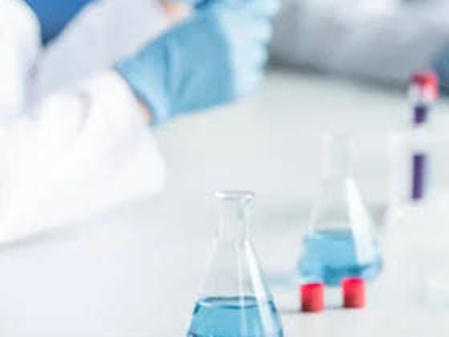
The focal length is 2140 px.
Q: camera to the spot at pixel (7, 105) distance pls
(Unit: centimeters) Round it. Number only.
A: 220
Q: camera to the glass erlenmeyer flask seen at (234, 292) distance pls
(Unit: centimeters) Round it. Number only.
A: 165
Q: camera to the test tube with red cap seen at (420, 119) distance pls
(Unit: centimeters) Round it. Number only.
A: 229
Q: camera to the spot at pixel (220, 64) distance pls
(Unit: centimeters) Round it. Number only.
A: 224
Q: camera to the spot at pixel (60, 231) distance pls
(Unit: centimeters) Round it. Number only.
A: 204
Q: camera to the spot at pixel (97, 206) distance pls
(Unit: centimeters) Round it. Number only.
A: 205
